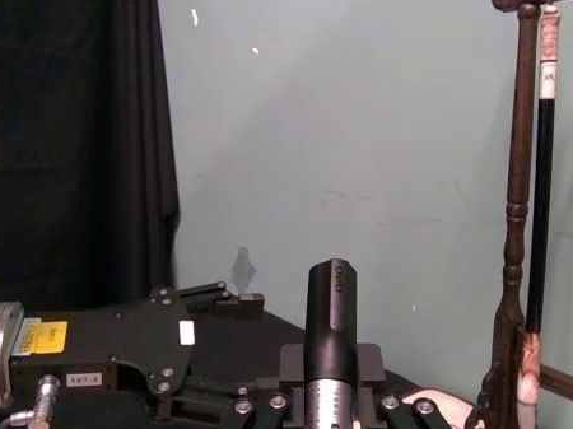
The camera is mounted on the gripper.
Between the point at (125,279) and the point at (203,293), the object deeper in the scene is the point at (125,279).
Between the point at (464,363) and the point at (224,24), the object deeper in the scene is the point at (224,24).
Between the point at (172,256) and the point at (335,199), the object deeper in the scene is the point at (172,256).
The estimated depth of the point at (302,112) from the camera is 648 mm.
